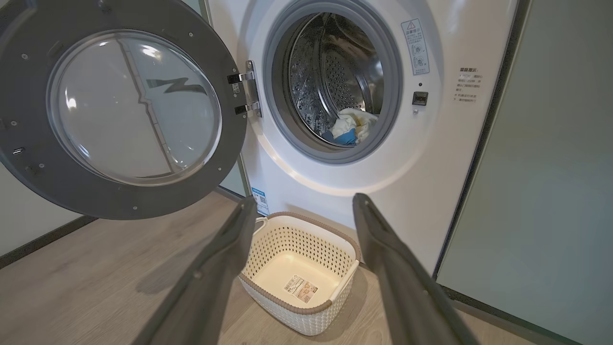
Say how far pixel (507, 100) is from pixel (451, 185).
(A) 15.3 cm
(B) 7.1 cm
A
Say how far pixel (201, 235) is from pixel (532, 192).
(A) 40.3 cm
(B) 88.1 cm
B
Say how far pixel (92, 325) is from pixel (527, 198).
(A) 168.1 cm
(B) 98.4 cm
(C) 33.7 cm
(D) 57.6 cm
B
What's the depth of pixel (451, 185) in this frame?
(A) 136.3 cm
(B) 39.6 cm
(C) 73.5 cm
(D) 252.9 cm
B
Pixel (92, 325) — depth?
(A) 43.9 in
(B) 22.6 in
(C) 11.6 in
B
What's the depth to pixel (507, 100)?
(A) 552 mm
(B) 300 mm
B
